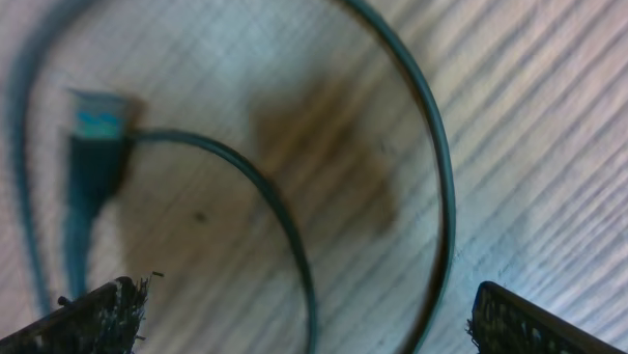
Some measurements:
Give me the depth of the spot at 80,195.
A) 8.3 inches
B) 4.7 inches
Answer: B
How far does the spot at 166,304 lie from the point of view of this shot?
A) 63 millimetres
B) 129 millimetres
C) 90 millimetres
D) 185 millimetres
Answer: B
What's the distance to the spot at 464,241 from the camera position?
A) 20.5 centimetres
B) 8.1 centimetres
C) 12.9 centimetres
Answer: C
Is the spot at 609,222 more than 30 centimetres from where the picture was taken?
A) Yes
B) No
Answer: B
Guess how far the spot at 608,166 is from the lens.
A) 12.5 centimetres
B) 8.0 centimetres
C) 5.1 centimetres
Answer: A
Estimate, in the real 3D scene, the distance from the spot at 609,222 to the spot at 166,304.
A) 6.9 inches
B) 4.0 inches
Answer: A
